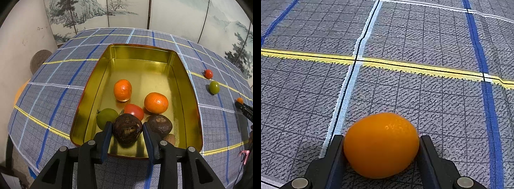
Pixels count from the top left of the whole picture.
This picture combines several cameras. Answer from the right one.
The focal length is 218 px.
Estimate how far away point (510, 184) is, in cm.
10.7
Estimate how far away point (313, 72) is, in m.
0.167
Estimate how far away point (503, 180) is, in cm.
10.9
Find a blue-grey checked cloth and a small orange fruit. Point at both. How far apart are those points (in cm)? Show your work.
Blue-grey checked cloth: at (453, 30), depth ≈ 20.2 cm
Small orange fruit: at (382, 150), depth ≈ 9.8 cm
Offset in the image plane ≈ 11.1 cm
Depth offset = 20.2 - 9.8 = 10.4 cm
Total distance = sqrt(offset in the image plane^2 + depth offset^2) = sqrt(11.1^2 + 10.4^2) = 15.2 cm
